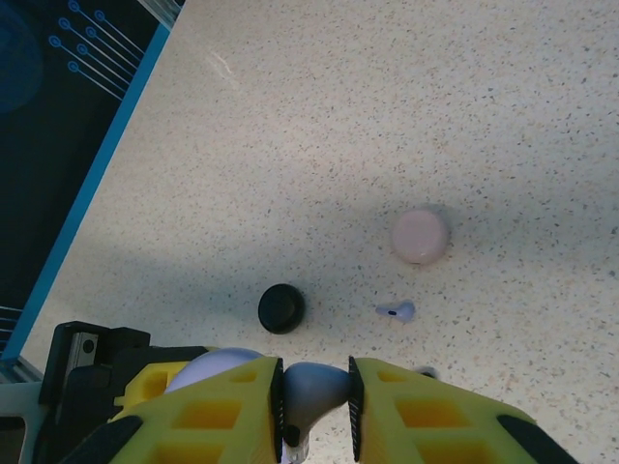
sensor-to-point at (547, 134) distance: 31.3 centimetres
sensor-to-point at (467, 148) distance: 34.4 centimetres
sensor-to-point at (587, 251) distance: 27.1 centimetres
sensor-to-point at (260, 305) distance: 37.3 centimetres
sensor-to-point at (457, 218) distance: 32.6 centimetres
